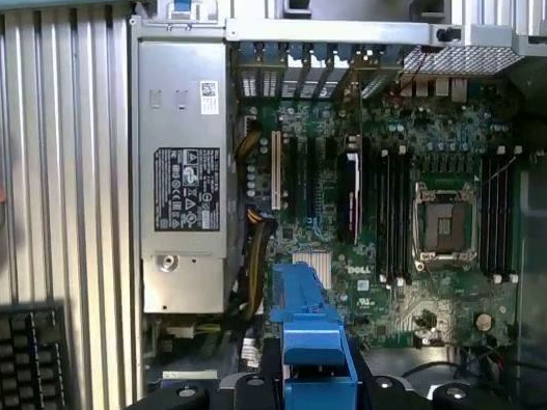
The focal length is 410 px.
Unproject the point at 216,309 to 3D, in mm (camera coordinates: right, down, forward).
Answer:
(-45, 83, 318)

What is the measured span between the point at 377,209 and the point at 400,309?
0.122 metres

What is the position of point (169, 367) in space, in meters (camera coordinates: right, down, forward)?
(-0.088, 0.139, 0.341)

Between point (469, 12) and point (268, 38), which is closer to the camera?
point (268, 38)

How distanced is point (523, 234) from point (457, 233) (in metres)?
0.079

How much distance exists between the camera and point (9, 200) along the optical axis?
1.584ft

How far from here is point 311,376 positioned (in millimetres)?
113

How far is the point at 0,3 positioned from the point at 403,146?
463 millimetres

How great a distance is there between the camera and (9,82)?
480 mm

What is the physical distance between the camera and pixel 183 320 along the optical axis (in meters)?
0.394

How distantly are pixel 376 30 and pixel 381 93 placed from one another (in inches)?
6.08

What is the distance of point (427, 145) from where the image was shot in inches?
18.41

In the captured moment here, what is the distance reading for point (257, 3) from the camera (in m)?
0.482

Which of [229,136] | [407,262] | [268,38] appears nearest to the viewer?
[268,38]

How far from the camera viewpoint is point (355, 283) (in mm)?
470

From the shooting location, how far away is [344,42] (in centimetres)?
31.7

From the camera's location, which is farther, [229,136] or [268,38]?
[229,136]
